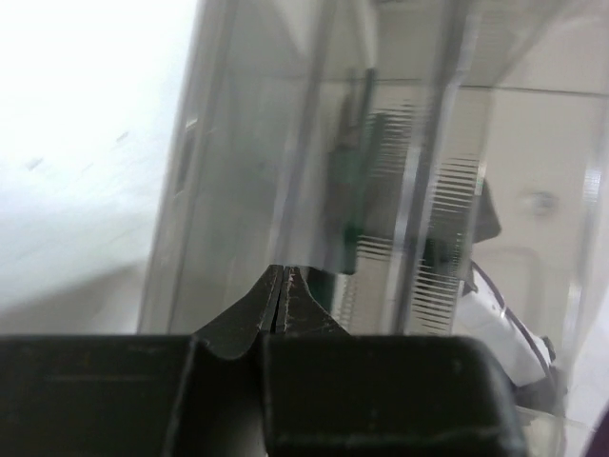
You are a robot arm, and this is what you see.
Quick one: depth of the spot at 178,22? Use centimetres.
15.8cm
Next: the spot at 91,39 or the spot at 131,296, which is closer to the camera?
the spot at 91,39
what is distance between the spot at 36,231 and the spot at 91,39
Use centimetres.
6.4cm
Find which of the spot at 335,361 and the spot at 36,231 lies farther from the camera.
the spot at 36,231
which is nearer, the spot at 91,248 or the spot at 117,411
the spot at 117,411
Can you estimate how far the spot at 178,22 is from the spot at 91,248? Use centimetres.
10.1cm
